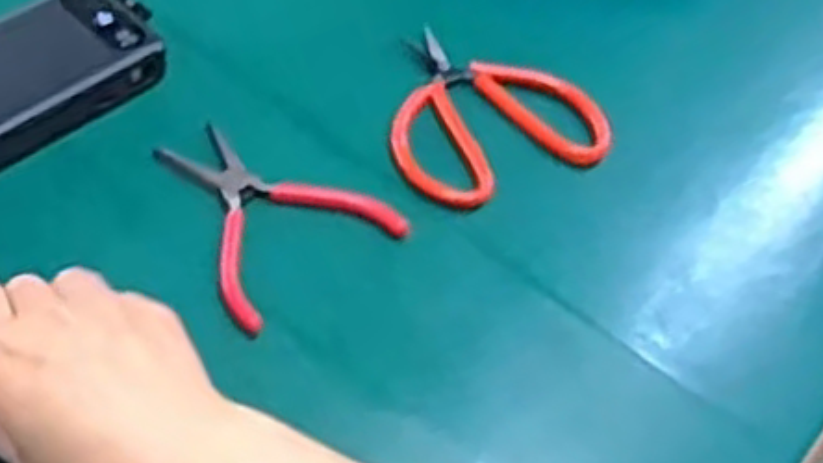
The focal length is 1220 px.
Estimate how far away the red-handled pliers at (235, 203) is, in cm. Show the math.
Edge pixels: (154, 156), (262, 321)
Real size parallel to the image plane ~ 9.4 cm
Size in pixels = sqrt((262 - 154)**2 + (321 - 156)**2) = 197 px
Depth = focal length * real size / size in pixels = 1220 * 9.4 / 197 = 58.2 cm
